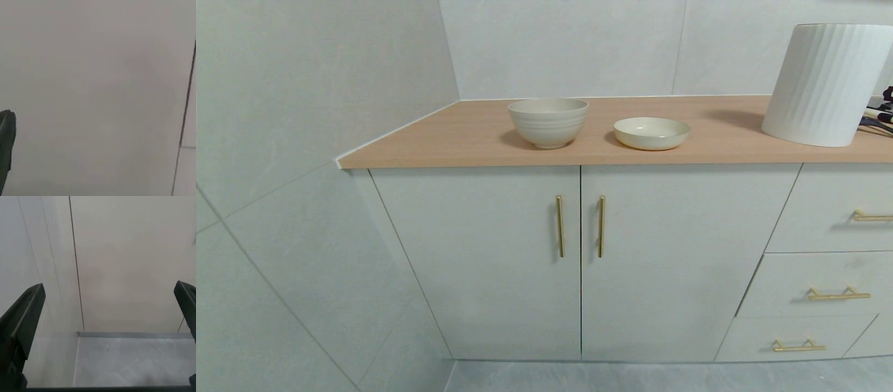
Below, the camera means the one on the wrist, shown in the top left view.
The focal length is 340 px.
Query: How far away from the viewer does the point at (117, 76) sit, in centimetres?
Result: 51.7 centimetres.
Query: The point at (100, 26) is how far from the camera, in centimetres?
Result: 47.2 centimetres.
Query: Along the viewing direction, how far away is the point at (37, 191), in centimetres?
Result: 73.6 centimetres.
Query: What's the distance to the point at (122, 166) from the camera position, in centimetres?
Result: 63.7 centimetres.
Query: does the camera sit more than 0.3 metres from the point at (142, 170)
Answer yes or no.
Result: Yes.
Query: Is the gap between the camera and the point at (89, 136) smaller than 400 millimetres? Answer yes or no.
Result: No.
